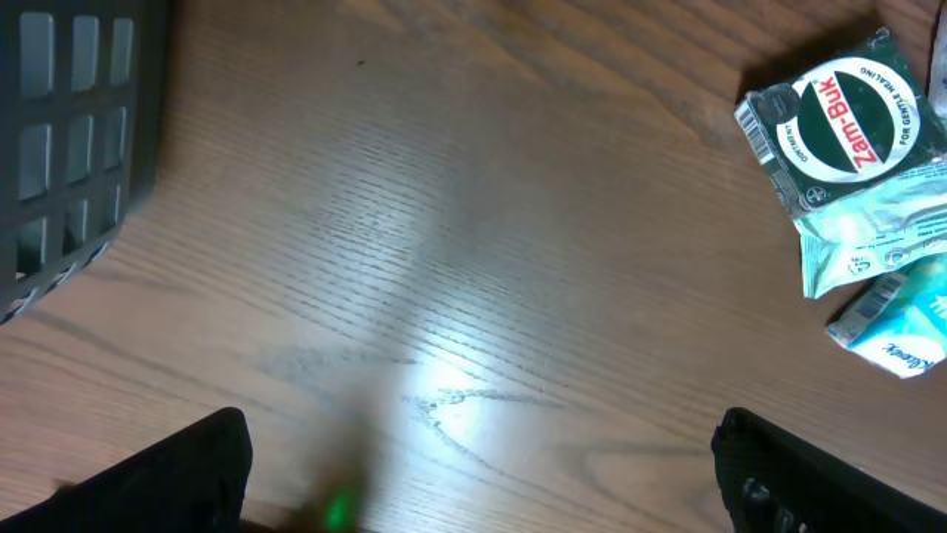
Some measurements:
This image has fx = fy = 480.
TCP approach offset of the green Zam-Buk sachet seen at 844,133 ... 14.8cm
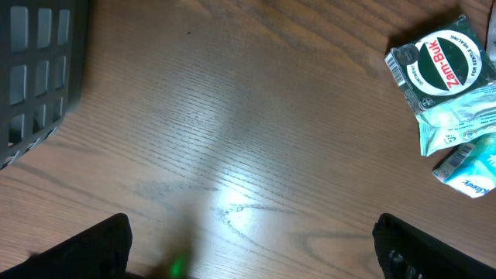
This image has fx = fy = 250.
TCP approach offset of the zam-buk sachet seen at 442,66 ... 14.9cm
